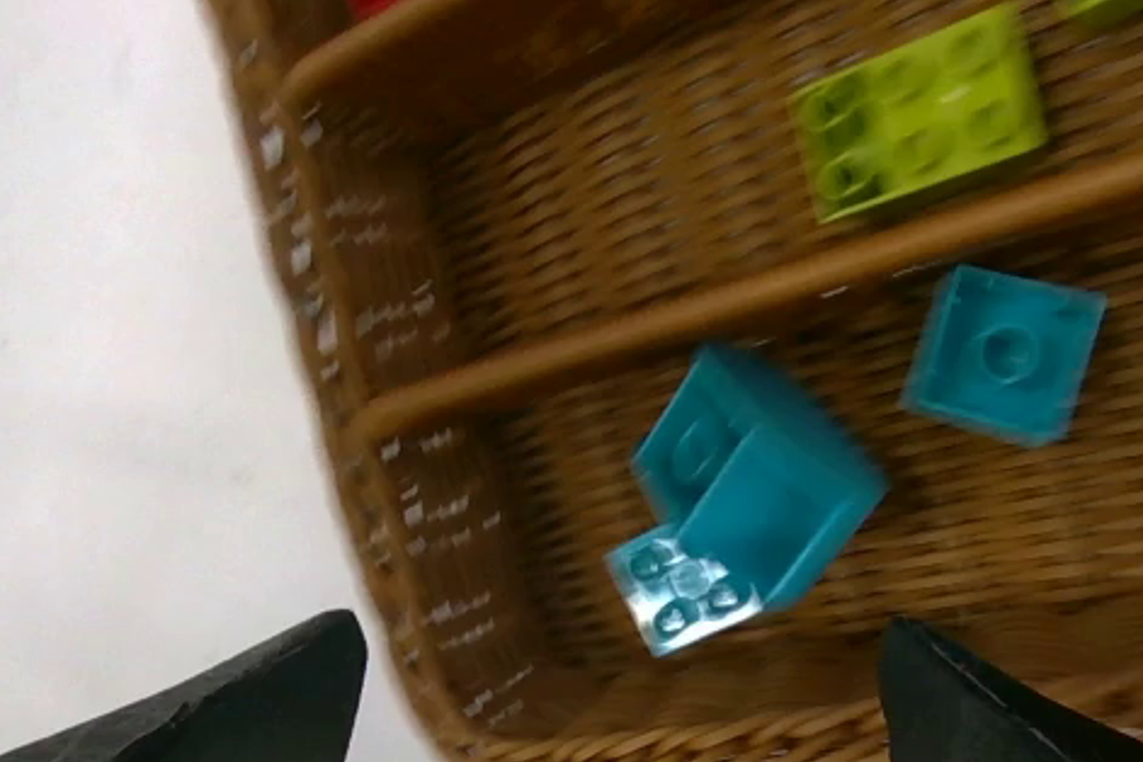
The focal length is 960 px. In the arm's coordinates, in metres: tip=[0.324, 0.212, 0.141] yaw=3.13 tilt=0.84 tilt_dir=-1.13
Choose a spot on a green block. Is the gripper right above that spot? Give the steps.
Green block: at (940, 110)
Going straight down, the gripper lands at: (780, 557)
Offset right in the image ≈ 0.029 m
Offset up in the image ≈ 0.099 m
Image right, in the arm's axes = (cos(yaw), sin(yaw)) = (cos(3.13), sin(3.13)) = (-1.000, 0.012)
Image up, in the arm's axes = (-sin(yaw), cos(yaw)) = (-0.012, -1.000)
Move = offset right × image right + offset up × image up = 0.029 × (-1.000, 0.012) + 0.099 × (-0.012, -1.000) = (-0.030, -0.099) m
Target = tip + move = (0.324, 0.212) + (-0.030, -0.099) = (0.294, 0.113) m
Distance to move = √((-0.030)² + (-0.099)²) = 0.103 m
Lined up (within 0.02 m)? 0.103 ≥ 0.02, so no
